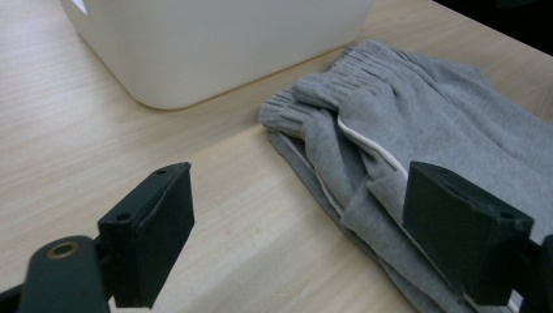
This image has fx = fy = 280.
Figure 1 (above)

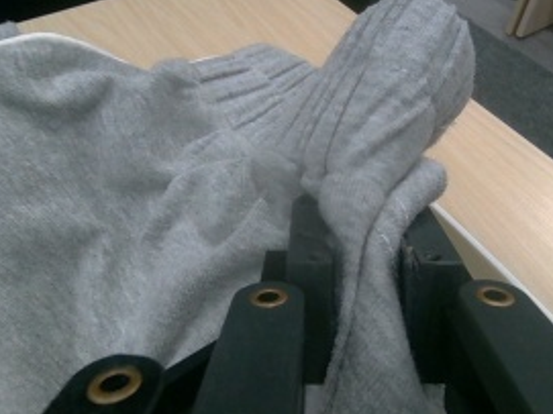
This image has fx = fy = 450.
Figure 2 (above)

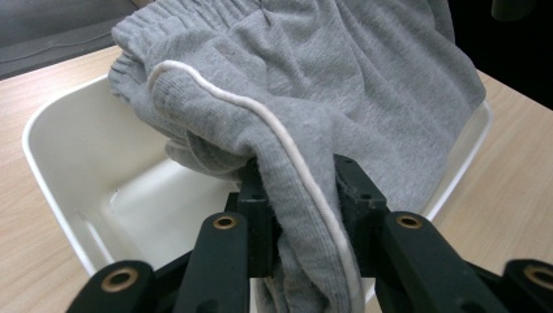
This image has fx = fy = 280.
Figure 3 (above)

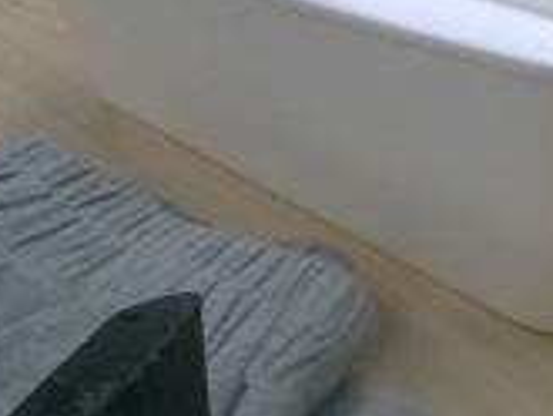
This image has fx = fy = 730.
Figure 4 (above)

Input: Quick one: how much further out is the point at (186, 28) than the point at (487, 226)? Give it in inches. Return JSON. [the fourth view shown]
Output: {"answer_in": 1.9}
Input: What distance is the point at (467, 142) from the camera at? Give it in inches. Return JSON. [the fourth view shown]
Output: {"answer_in": 6.8}
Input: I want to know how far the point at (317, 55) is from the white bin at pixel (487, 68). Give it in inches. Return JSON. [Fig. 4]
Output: {"answer_in": 2.1}
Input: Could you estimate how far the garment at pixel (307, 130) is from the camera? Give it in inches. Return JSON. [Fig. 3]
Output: {"answer_in": 3.3}
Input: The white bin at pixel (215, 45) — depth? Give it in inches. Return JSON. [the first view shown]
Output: {"answer_in": 7.3}
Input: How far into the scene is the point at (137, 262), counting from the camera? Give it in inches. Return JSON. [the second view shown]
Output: {"answer_in": 5.6}
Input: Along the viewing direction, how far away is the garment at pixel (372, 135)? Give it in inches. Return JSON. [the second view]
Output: {"answer_in": 3.9}
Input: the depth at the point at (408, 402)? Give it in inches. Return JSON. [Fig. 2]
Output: {"answer_in": 3.1}
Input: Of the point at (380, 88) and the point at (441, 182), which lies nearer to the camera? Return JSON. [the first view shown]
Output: {"answer": "point at (441, 182)"}
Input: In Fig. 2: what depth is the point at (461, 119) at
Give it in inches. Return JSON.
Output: {"answer_in": 14.3}
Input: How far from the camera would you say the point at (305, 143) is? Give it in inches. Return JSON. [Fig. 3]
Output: {"answer_in": 3.2}
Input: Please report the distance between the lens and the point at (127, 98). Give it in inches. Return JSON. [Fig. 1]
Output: {"answer_in": 8.5}
